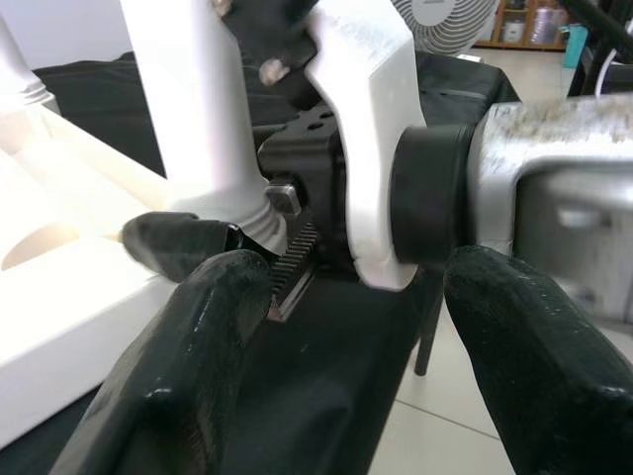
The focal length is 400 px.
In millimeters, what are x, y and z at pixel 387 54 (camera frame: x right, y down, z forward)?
(16, -43, 97)

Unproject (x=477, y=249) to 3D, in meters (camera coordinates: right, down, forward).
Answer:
(0.036, 0.004, 0.093)

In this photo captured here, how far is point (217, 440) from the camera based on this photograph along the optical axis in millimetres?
65

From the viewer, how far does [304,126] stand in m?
0.115

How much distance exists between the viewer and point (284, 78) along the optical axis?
100 mm

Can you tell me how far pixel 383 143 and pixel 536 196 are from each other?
0.120 ft

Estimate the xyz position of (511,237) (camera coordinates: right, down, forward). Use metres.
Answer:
(0.043, 0.001, 0.092)

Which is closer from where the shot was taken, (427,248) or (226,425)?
(226,425)

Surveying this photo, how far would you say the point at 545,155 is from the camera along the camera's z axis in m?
0.087

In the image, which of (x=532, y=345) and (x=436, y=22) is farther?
(x=436, y=22)

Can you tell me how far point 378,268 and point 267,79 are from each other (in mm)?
56

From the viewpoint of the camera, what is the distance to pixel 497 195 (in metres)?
0.089

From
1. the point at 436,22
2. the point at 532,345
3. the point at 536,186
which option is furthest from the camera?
the point at 436,22

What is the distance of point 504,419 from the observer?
72 mm

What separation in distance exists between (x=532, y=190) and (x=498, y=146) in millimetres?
13

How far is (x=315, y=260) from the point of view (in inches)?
5.64

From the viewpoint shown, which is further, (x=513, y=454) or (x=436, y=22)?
(x=436, y=22)

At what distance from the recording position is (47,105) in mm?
325

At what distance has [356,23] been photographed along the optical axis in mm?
92

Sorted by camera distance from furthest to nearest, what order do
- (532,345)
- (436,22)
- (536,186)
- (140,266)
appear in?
(436,22) → (140,266) → (536,186) → (532,345)

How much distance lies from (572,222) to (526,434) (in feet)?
0.148

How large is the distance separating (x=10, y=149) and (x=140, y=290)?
0.230m
